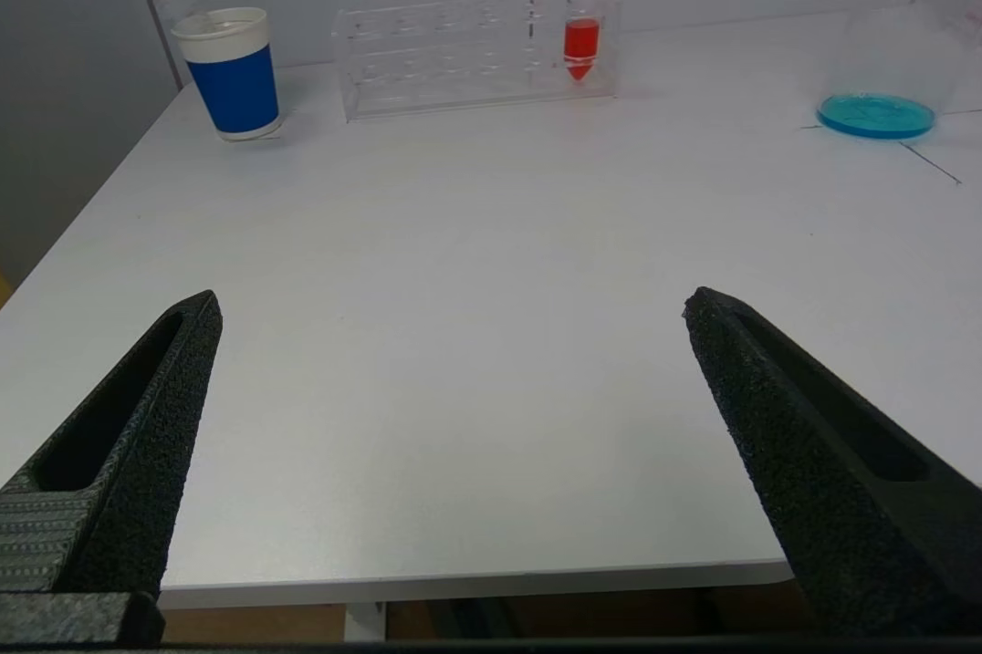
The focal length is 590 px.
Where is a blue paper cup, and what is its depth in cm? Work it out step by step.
Pixel: (222, 37)
Edge pixels: (195, 79), (272, 69)
Size in pixels = sqrt((272 - 195)^2 + (79 - 69)^2) = 78 px
Real size: about 6.3 cm
Depth = focal length * real size / size in pixels = 590 * 6.3 / 78 = 47.7 cm
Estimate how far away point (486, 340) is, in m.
0.298
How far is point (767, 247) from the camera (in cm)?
32.6
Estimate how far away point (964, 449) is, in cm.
22.5
